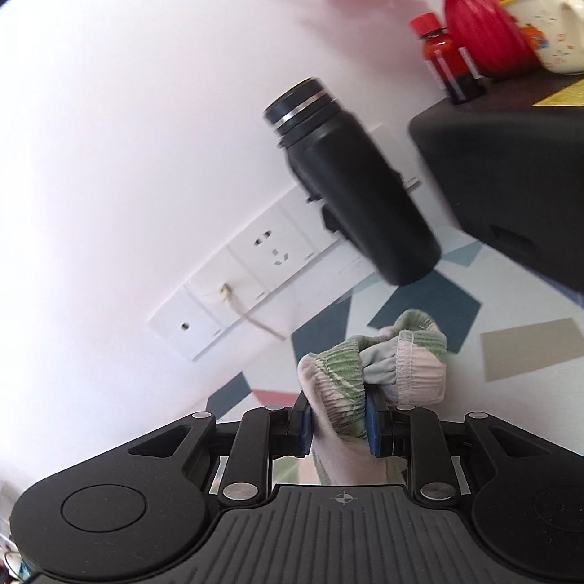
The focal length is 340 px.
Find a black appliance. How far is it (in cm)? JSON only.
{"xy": [557, 179], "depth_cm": 18.4}
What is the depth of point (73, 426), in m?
0.501
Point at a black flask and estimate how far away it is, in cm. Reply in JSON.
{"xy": [356, 189], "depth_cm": 32.3}
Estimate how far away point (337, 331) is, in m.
0.404
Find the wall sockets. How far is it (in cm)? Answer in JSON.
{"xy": [265, 251], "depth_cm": 42.3}
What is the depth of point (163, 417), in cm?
51.7
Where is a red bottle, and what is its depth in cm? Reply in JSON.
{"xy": [445, 54], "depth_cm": 24.4}
